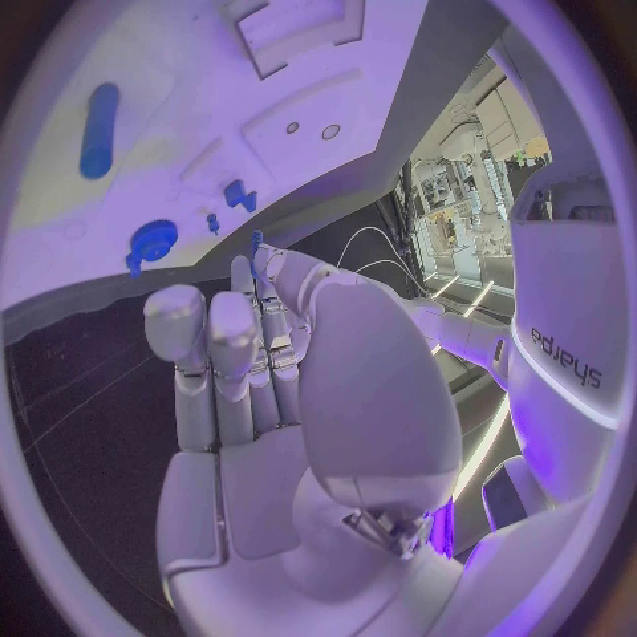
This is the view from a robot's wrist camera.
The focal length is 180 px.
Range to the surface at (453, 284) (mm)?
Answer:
3702 mm
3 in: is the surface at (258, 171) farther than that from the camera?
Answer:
Yes
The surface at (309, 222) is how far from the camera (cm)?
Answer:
49.8 cm
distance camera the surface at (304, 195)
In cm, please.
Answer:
31.0 cm
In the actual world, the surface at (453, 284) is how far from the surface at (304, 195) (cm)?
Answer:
496.2 cm
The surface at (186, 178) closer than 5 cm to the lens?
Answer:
No
